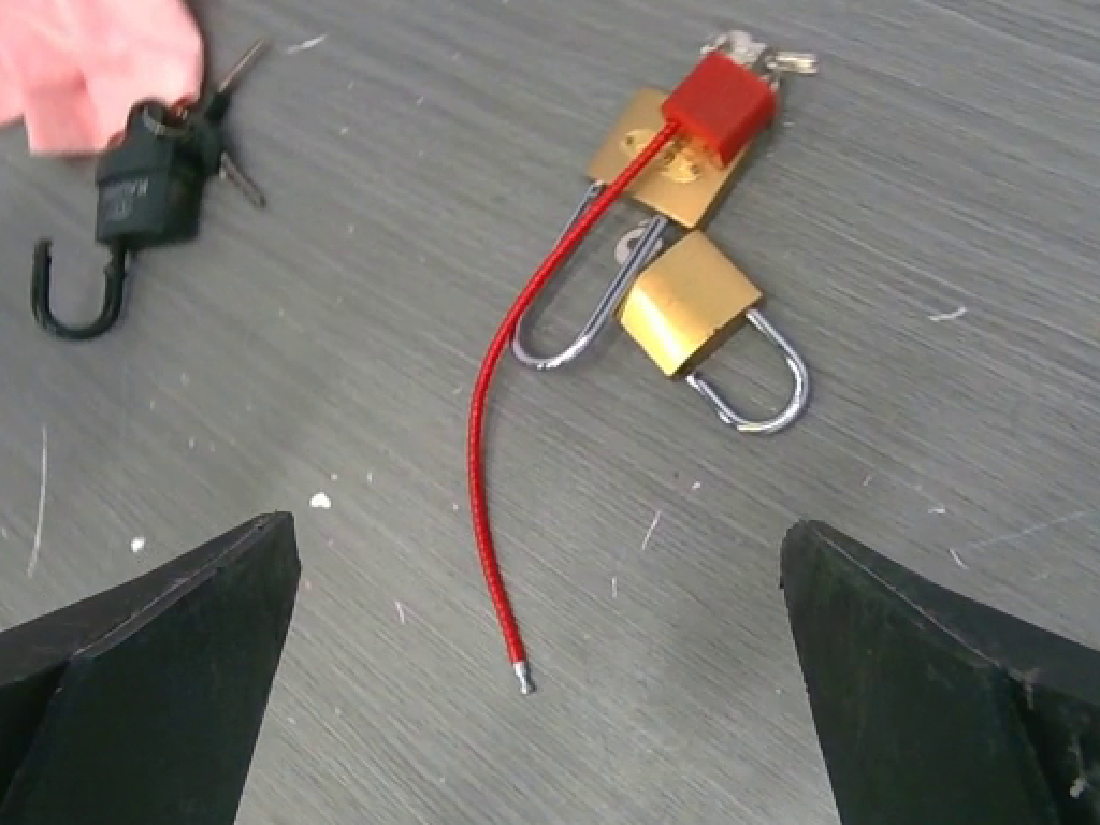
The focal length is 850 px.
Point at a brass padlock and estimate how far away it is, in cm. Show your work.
Position in the image: (692, 297)
Opposite edges: (648, 267), (799, 417)
Apparent size = sqrt((799 - 648)^2 + (417 - 267)^2) = 213 px
Physical size: about 8.2 cm
Distance from the camera = focal length * physical size / apparent size = 850 * 8.2 / 213 = 32.7 cm
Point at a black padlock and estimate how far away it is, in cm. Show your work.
Position in the image: (153, 177)
Opposite edges: (132, 251), (171, 112)
Apparent size = sqrt((171 - 132)^2 + (251 - 112)^2) = 144 px
Physical size: about 7.5 cm
Distance from the camera = focal length * physical size / apparent size = 850 * 7.5 / 144 = 44.3 cm
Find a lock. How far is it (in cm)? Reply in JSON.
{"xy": [682, 187], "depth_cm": 33.8}
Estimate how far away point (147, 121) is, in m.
0.432
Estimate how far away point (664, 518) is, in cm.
33.1
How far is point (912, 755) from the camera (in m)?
0.098
